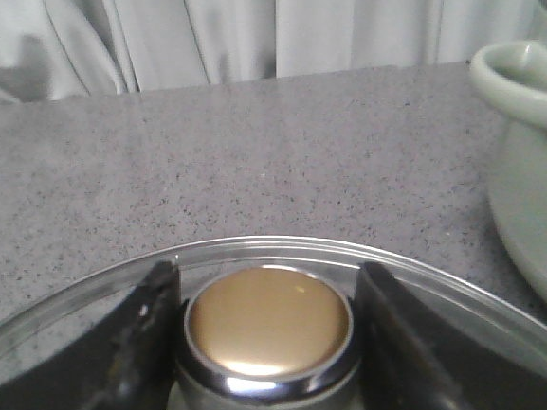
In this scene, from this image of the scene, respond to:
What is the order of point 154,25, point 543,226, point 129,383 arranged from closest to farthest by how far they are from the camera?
1. point 129,383
2. point 543,226
3. point 154,25

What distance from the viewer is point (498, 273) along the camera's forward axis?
253 millimetres

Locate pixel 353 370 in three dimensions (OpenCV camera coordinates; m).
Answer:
(0.015, 0.031, 0.089)

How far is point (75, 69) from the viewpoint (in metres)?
0.495

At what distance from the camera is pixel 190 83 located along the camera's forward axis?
0.512 m

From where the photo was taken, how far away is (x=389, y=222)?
0.295 m

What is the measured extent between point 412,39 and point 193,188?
1.017 ft

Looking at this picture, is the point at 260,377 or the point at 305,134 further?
the point at 305,134

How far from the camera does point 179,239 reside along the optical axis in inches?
11.66

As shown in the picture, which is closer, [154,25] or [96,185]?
[96,185]

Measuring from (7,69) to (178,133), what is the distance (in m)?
0.210

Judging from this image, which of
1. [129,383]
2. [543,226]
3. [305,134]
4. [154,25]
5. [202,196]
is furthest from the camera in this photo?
[154,25]

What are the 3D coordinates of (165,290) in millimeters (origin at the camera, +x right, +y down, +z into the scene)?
(-22, 17, 96)

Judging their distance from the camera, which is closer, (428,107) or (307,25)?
(428,107)

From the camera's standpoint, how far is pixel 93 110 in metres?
0.474

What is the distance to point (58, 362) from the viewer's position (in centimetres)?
7.0

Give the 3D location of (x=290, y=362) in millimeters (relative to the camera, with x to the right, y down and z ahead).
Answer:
(3, 28, 86)

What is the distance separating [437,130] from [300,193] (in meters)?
0.142

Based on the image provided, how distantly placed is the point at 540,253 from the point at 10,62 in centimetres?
49.6

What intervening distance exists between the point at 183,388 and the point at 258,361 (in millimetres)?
16

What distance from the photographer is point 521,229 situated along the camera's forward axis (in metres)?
0.208

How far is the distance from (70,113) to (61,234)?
212mm

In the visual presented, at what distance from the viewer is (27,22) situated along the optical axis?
1.508 ft
